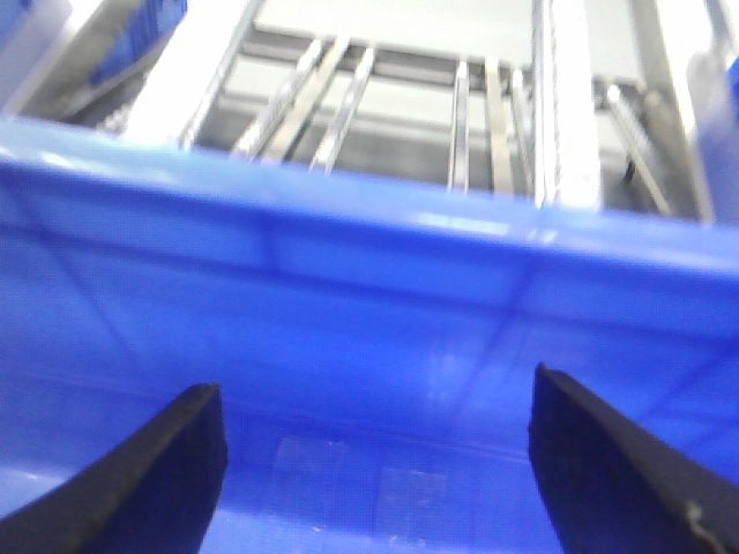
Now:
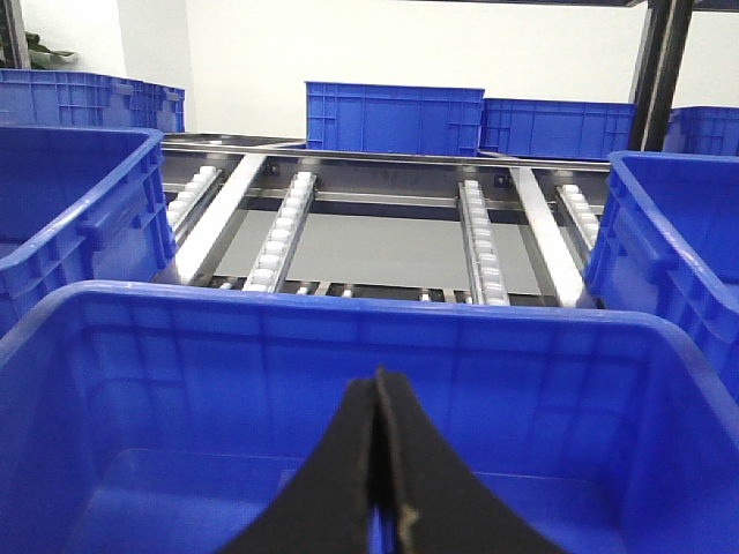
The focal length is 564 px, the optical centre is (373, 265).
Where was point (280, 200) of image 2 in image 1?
out of view
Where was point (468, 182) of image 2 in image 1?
out of view
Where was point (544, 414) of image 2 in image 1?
[655, 420]
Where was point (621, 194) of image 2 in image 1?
out of view
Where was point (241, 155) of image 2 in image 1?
out of view
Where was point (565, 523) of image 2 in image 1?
out of view
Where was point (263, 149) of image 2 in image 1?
out of view
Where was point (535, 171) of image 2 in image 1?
out of view
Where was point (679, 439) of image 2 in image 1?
out of view
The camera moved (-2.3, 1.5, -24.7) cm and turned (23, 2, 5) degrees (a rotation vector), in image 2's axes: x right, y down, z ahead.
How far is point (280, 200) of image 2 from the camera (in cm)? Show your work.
In image 1: out of view, so can't triangulate
Estimated depth: about 98.6 cm
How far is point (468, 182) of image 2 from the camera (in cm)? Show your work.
In image 1: out of view, so can't triangulate
Estimated depth: about 98.7 cm
